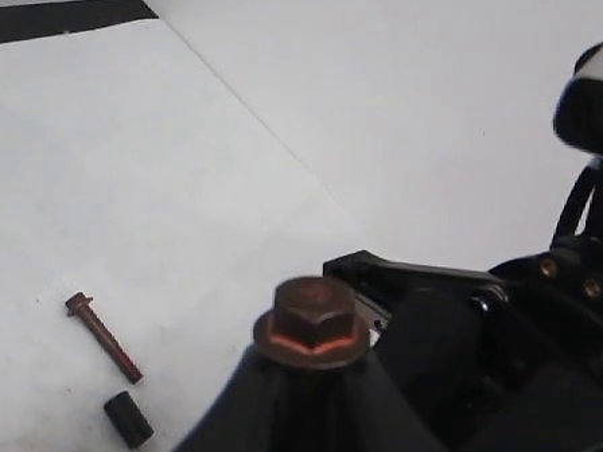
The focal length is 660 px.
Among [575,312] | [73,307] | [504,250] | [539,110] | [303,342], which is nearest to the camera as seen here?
[303,342]

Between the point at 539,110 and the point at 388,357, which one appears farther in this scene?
the point at 539,110

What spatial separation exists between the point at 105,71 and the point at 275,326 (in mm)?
614

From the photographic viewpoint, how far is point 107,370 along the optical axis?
1.496 ft

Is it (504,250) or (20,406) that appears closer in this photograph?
(20,406)

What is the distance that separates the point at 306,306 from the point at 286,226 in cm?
57.9

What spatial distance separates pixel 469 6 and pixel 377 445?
61.1cm

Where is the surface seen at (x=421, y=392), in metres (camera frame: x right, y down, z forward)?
(0.028, 0.039, 0.158)

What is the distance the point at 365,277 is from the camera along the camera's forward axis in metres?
0.221

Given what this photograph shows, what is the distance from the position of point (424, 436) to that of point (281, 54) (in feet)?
2.268

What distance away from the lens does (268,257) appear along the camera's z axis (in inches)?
25.06

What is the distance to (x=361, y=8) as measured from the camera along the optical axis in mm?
678

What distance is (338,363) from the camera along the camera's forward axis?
102 millimetres

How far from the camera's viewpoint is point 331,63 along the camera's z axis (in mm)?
718

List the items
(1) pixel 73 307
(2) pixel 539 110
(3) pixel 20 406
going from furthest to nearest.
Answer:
(2) pixel 539 110
(1) pixel 73 307
(3) pixel 20 406

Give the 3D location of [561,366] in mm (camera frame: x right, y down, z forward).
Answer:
(58, 31, 148)

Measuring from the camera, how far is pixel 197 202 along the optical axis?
623mm

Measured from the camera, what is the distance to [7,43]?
0.602 m

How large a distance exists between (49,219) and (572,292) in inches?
16.91

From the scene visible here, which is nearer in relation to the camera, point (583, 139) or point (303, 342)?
point (303, 342)

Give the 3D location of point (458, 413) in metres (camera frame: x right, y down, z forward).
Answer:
(0.040, 0.048, 0.172)

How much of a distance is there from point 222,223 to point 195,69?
236 millimetres

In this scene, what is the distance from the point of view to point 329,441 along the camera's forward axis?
10.9 cm
